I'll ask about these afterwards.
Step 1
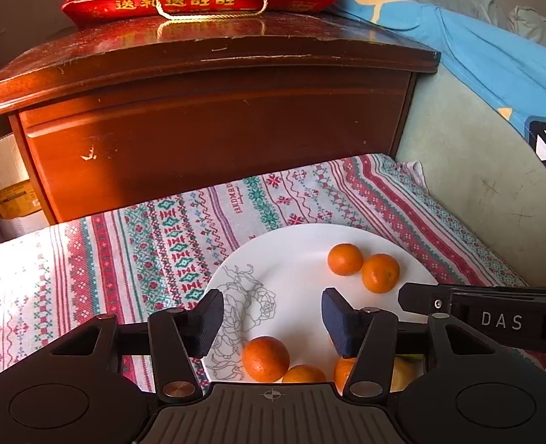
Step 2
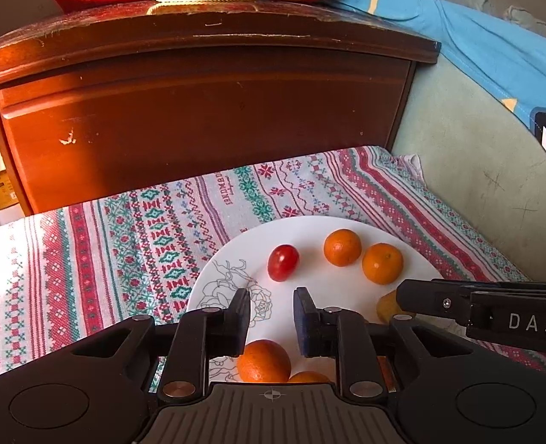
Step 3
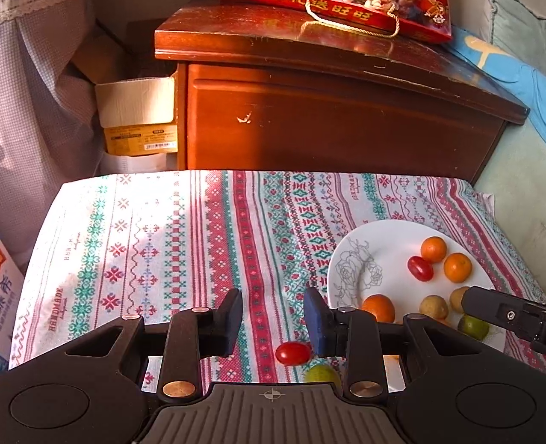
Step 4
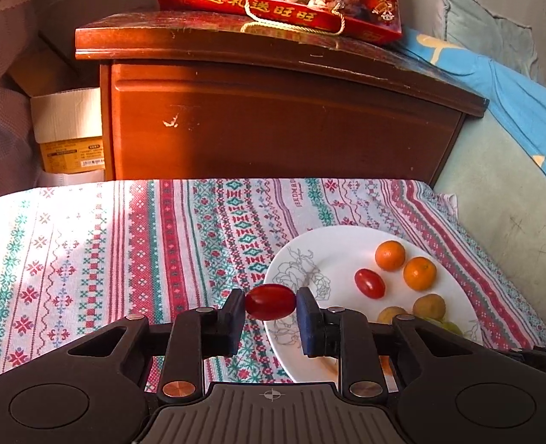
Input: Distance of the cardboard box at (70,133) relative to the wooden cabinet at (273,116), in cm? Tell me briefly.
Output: ~29.2 cm
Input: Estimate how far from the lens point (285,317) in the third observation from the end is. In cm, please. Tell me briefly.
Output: About 21.2 cm from the camera.
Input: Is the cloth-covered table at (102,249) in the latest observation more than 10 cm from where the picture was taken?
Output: Yep.
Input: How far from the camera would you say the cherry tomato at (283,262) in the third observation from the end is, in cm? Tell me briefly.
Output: 22.3 cm from the camera.
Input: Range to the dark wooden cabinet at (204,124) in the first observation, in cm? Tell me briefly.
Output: About 28.9 cm from the camera.
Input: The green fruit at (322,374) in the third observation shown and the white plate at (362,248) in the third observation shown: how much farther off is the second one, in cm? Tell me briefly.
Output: Around 10.3 cm, I think.
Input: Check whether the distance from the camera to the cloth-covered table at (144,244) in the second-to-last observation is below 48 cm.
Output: Yep.
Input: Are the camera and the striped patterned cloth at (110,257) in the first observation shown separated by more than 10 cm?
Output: Yep.
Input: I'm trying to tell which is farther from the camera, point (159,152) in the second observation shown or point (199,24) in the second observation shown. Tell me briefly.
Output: Point (159,152) in the second observation shown is deeper.
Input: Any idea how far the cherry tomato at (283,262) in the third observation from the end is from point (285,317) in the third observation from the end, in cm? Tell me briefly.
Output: Around 3.8 cm, point to point.
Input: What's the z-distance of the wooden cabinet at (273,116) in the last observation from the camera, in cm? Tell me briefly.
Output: It's 31.5 cm away.
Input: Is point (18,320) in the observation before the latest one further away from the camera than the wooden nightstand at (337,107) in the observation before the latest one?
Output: Nope.
